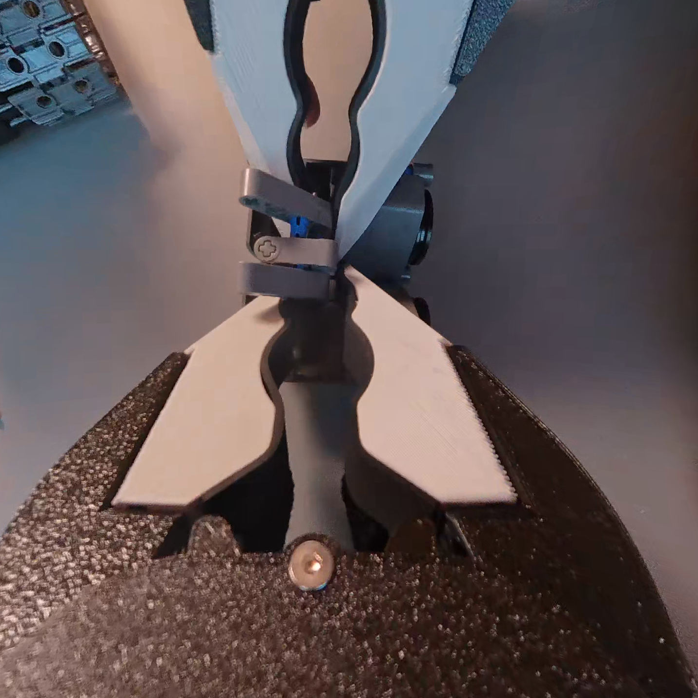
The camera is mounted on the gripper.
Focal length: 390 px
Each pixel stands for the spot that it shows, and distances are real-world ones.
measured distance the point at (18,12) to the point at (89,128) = 5 cm
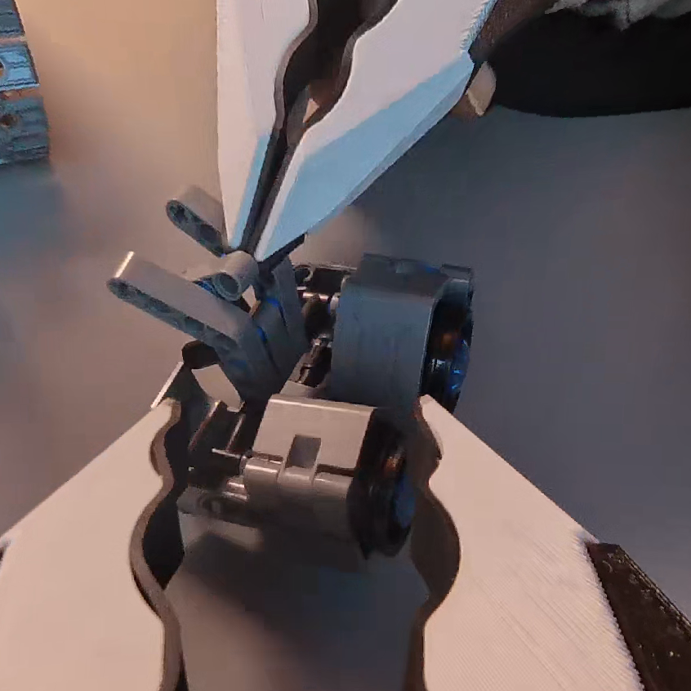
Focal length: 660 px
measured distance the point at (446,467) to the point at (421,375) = 4 cm
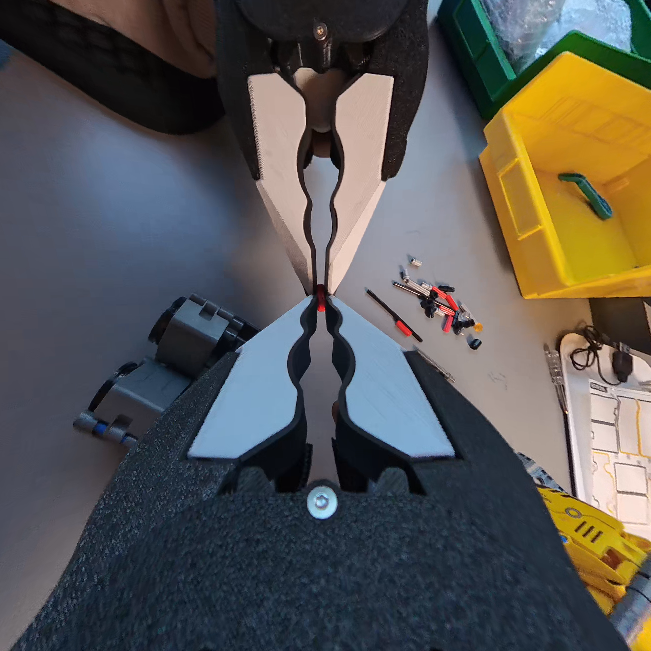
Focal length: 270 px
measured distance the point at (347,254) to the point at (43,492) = 20 cm
